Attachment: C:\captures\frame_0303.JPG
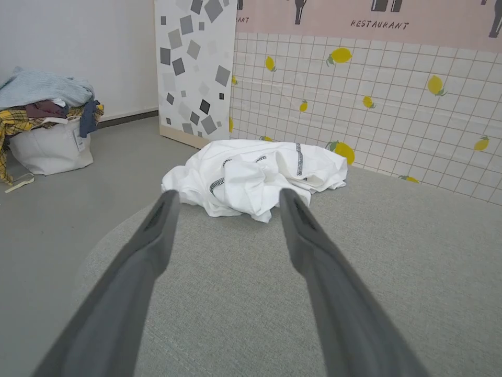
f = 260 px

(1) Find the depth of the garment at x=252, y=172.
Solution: 353 mm
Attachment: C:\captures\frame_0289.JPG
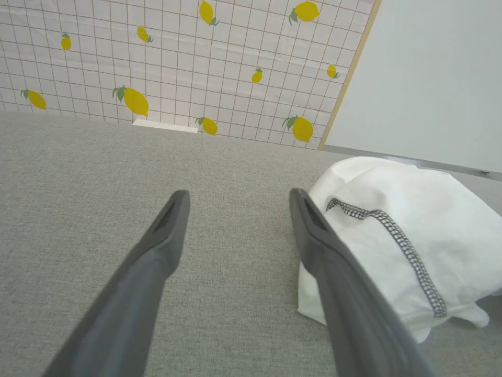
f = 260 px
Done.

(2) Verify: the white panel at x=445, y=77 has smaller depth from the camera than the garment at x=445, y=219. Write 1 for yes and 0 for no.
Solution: 0
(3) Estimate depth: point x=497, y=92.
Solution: 1086 mm
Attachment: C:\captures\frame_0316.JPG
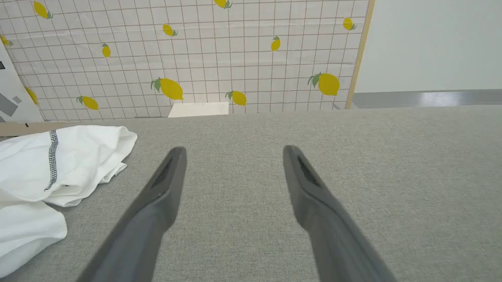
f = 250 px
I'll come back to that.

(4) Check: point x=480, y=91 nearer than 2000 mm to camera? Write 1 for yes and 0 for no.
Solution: 1
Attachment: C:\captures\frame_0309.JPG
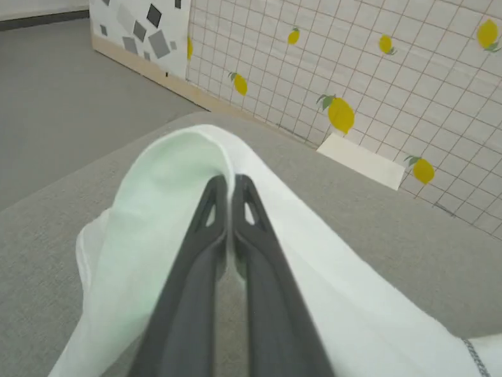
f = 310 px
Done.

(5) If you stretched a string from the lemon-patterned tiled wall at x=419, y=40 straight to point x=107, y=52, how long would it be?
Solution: 1184 mm
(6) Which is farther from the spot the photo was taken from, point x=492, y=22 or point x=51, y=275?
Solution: point x=492, y=22
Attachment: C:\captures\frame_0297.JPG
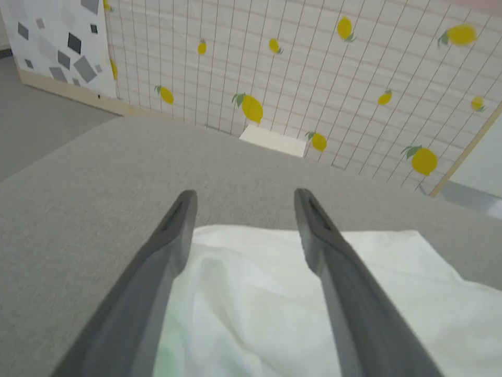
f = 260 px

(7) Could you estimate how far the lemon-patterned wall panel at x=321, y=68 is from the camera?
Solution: 766 mm
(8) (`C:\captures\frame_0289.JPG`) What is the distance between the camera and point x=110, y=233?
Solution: 205 mm
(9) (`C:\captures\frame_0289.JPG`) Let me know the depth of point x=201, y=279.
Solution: 193 mm
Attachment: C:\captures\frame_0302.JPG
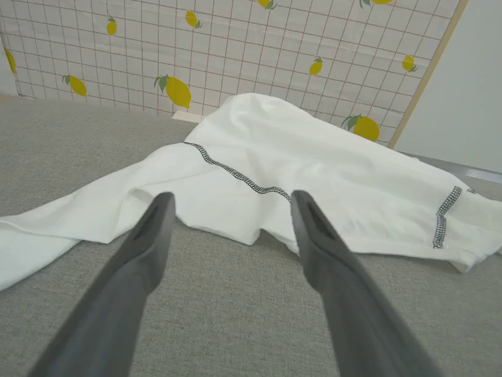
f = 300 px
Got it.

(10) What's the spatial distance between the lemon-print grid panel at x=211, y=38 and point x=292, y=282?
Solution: 768 mm
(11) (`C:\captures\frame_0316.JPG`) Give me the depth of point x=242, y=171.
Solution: 318 mm
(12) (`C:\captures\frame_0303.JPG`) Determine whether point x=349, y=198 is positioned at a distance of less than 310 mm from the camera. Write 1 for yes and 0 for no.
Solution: 0
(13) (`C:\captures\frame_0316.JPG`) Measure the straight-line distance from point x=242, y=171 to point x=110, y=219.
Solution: 161 mm
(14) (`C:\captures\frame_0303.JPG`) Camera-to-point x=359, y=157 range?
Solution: 1064 mm
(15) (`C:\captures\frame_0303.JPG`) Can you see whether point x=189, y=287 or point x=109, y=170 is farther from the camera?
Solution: point x=109, y=170
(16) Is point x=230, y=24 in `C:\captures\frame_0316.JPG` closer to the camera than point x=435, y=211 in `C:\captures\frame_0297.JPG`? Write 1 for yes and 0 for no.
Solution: 0
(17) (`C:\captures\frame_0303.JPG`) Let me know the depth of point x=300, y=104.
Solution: 1093 mm
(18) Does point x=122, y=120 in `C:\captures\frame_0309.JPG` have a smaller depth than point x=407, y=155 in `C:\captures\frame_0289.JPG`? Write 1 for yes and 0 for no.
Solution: 1
